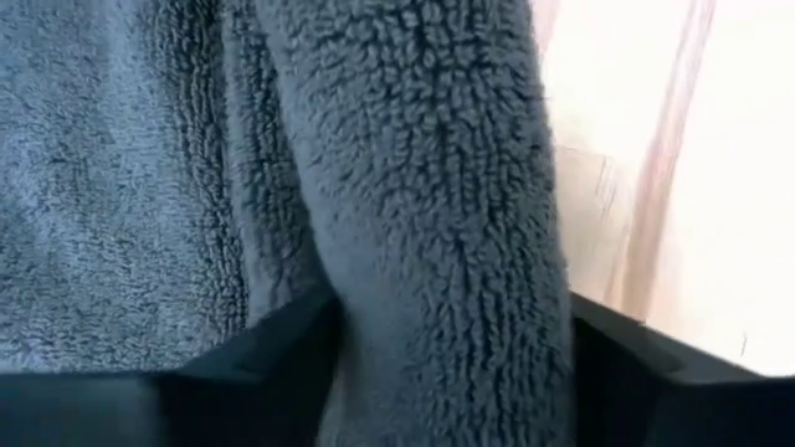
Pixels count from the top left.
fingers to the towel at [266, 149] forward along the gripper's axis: 0.006 m
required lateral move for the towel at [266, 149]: left
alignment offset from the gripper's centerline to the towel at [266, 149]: 0.044 m left, then 0.039 m up
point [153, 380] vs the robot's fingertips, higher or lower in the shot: lower
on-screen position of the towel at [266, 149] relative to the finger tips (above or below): above
